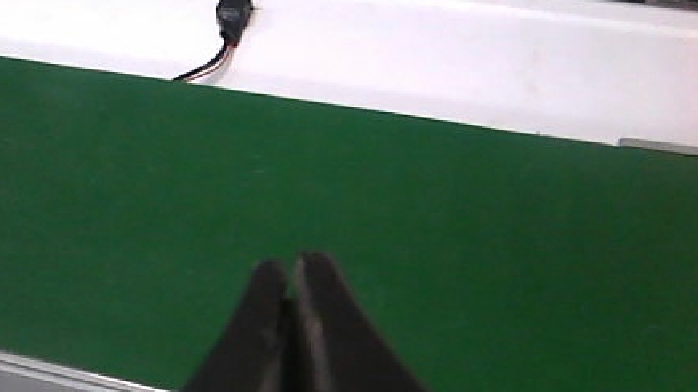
Prompt: How far ahead of the fingertips is the green conveyor belt near (594, 300), measured along the gripper's pointing direction?
a. 23.2 cm
b. 16.1 cm
Response: b

Prompt: Determine whether the small black connector near (234, 7) is within 20 cm of the end-effector fingertips.
a. No
b. Yes
Response: a

Prompt: What is the lateral distance, with direction, from the gripper tips to the green conveyor belt near (594, 300)?
a. right by 11.4 cm
b. left by 11.4 cm
Response: a

